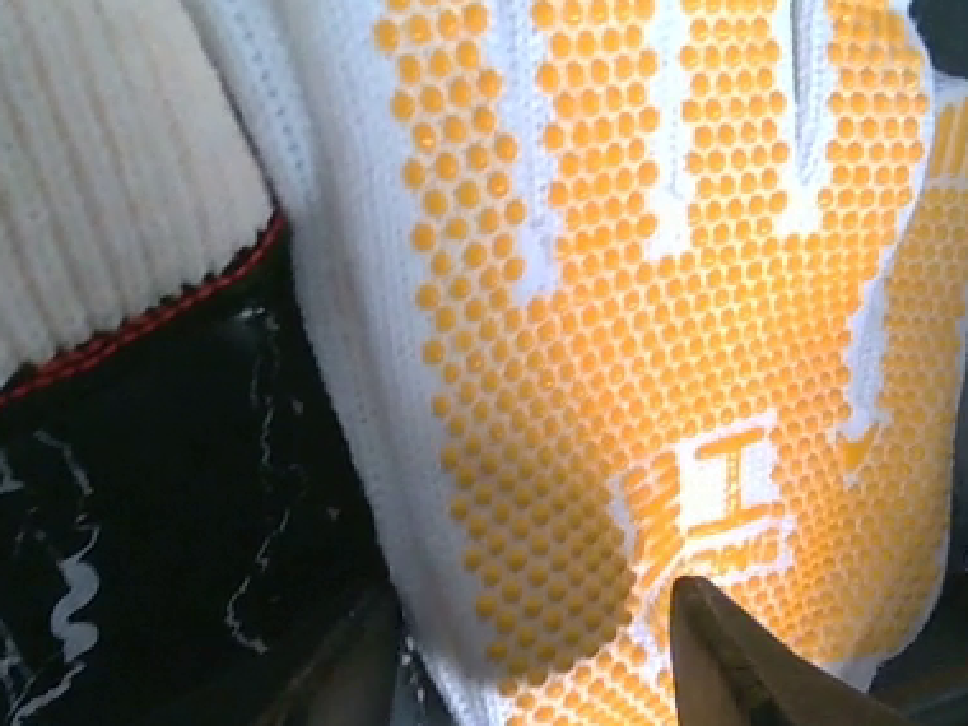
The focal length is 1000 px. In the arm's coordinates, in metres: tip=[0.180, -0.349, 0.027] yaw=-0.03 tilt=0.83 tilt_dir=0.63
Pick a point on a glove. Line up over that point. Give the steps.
Glove: pixel (589, 113)
Where the gripper would land: (533, 597)
Gap right in the picture ≈ 0.010 m
Gap up in the picture ≈ 0.067 m
Picture right, in the arm's axes = (cos(yaw), sin(yaw)) = (cos(-0.03), sin(-0.03)) = (1.000, -0.030)
Picture up, in the arm's axes = (-sin(yaw), cos(yaw)) = (0.030, 1.000)
Move = gap right · picture right + gap up · picture up = 0.010 · (1.000, -0.030) + 0.067 · (0.030, 1.000) = (0.012, 0.067) m
New position = tip + move = (0.180, -0.349) + (0.012, 0.067) = (0.192, -0.282) m
Length of the move = √(0.012² + 0.067²) = 0.068 m
Lined up before moving (within 0.02 m)? 0.068 ≥ 0.02, so no
